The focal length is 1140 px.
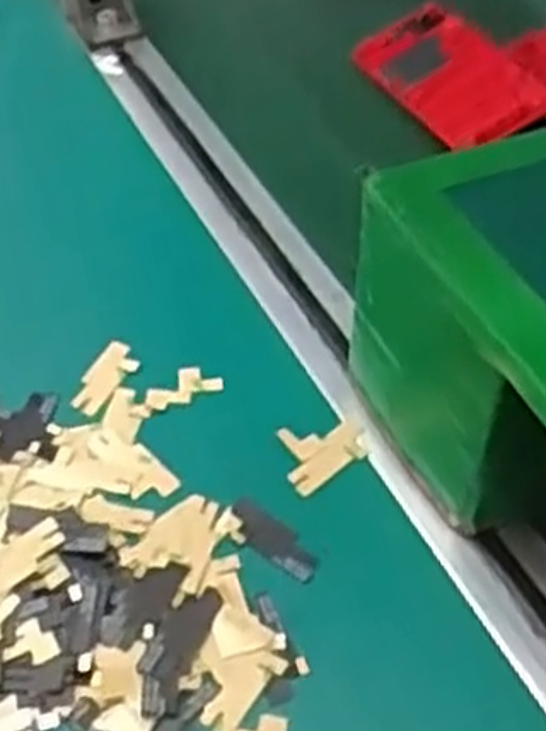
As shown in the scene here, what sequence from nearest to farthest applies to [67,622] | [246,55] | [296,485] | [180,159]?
[67,622]
[296,485]
[180,159]
[246,55]

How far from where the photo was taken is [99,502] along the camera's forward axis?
1.425 feet

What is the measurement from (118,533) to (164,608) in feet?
0.112

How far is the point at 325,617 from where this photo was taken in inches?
16.17

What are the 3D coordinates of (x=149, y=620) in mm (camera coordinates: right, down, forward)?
(-42, 87, 401)

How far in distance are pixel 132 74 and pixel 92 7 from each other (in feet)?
0.163

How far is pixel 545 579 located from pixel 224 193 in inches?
9.73

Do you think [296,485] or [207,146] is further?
[207,146]

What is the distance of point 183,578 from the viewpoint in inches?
16.27

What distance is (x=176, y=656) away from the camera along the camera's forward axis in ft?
1.289

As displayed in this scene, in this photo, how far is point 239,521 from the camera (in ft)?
1.423

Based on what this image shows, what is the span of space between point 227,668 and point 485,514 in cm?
11.3

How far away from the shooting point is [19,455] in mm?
446

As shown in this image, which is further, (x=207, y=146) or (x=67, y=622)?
(x=207, y=146)

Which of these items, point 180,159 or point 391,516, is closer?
point 391,516

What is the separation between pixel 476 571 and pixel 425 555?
0.019 metres

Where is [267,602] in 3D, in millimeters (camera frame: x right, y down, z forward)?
(-2, 82, 409)

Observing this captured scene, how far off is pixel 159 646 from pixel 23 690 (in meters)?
0.046

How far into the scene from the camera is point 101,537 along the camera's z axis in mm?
418

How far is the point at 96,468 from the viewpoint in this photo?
0.445 meters

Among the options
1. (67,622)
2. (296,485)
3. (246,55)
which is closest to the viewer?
(67,622)

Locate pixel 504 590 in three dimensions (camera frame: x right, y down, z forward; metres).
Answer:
(0.082, 0.079, 0.420)

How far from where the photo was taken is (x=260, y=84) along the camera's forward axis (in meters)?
0.648
